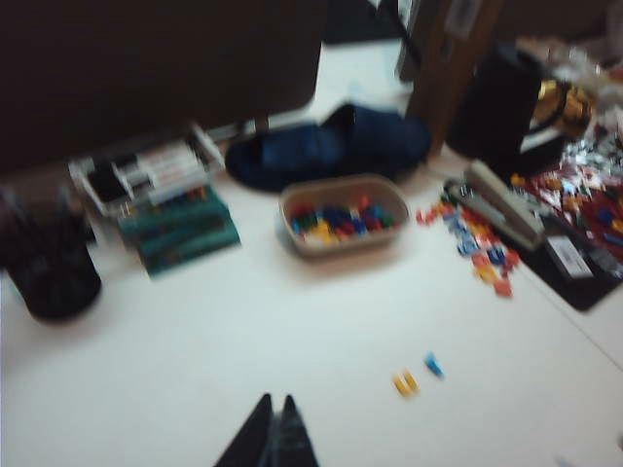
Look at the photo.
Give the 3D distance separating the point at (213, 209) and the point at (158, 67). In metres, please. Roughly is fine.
0.21 metres
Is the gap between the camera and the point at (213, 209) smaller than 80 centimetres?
yep
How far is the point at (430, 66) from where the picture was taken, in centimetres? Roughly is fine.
70 centimetres
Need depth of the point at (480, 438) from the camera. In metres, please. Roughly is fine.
0.49 metres
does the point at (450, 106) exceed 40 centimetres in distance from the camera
yep
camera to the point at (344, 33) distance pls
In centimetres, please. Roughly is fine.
109 centimetres
